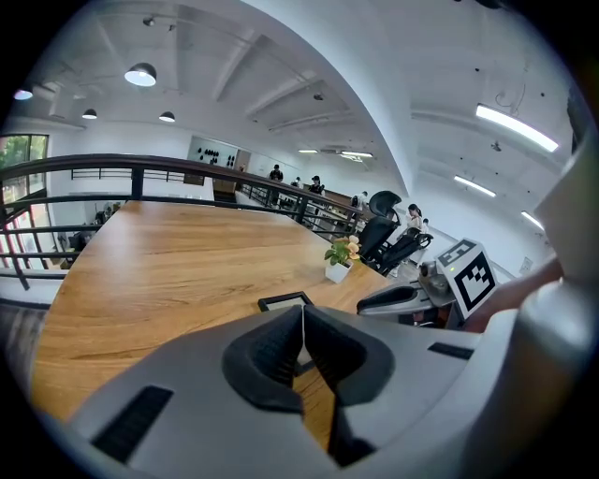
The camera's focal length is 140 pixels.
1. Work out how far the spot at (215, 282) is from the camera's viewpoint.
27.1 cm.
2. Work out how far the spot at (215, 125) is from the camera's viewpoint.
384.1 cm.
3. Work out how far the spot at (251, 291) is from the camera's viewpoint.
28.7 cm.
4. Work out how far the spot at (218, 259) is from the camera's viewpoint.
34.2 cm.
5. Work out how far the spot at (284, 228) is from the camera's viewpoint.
77.1 cm.
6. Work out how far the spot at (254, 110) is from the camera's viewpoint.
375.3 cm.
